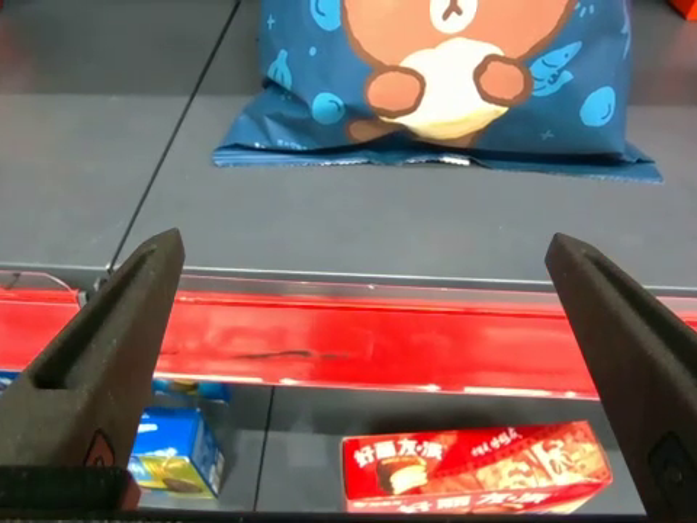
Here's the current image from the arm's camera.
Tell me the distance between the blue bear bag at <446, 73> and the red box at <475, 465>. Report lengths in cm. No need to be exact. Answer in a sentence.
The distance separating the blue bear bag at <446, 73> and the red box at <475, 465> is roughly 37 cm.
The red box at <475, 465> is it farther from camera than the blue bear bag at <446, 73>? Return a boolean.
True
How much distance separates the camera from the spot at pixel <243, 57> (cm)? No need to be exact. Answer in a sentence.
Relative to the camera, the spot at pixel <243, 57> sits at a depth of 30 cm.
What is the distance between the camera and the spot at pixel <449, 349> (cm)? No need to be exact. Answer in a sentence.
From where the picture was taken, the spot at pixel <449, 349> is about 19 cm away.
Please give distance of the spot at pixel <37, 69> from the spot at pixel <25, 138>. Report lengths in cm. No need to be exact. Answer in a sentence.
In the real scene, the spot at pixel <37, 69> and the spot at pixel <25, 138> are separated by 8 cm, point to point.
